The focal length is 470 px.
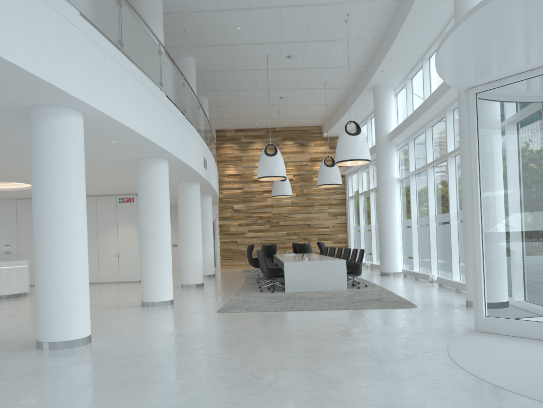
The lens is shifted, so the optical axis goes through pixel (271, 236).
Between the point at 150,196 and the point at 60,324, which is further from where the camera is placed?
the point at 150,196

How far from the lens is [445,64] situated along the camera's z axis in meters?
5.14

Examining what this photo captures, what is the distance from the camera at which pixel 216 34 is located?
1227 cm

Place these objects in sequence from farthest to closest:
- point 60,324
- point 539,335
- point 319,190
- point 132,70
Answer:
1. point 319,190
2. point 132,70
3. point 60,324
4. point 539,335

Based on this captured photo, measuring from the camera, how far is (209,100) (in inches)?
705

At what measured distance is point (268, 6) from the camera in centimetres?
1092

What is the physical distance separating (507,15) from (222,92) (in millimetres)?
13902

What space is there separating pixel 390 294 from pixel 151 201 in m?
5.43

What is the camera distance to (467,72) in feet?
17.8

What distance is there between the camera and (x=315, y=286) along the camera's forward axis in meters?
11.3

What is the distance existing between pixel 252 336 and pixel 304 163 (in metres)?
17.1

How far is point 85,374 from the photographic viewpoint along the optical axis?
472 centimetres

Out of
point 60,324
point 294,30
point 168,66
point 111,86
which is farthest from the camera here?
point 294,30

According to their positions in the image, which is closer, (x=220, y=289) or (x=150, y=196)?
(x=150, y=196)

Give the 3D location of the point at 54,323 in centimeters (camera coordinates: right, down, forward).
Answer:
(-274, 109, 594)

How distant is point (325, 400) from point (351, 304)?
527cm

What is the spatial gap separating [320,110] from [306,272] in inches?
422

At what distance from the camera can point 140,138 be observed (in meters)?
8.03

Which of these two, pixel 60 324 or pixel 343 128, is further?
pixel 343 128

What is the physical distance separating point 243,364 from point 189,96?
8.46 m

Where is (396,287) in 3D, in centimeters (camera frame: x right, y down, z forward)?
(312, 125, 1171)

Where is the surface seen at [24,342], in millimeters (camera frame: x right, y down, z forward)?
(-3412, 1459, 6499)

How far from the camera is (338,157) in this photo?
11.4 metres
